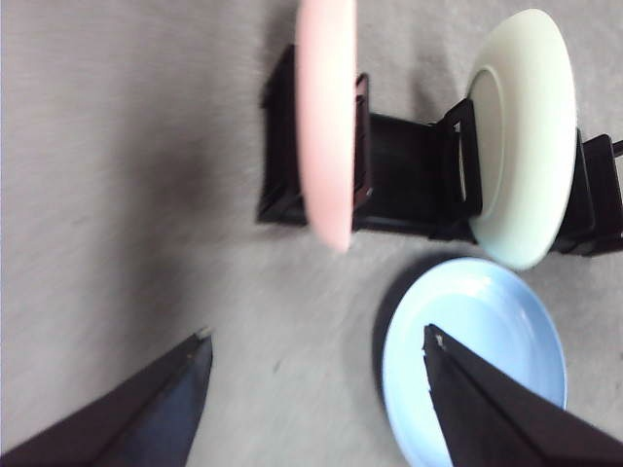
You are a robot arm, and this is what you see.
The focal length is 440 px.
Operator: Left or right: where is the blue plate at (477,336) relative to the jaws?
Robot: right
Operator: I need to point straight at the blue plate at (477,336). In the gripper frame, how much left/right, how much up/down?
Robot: 5.9 inches to the right; 6.6 inches down
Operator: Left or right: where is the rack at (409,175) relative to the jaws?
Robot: right
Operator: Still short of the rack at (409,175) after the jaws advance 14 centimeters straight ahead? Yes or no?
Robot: yes
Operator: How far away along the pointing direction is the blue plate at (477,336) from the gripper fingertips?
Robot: 10.1 inches
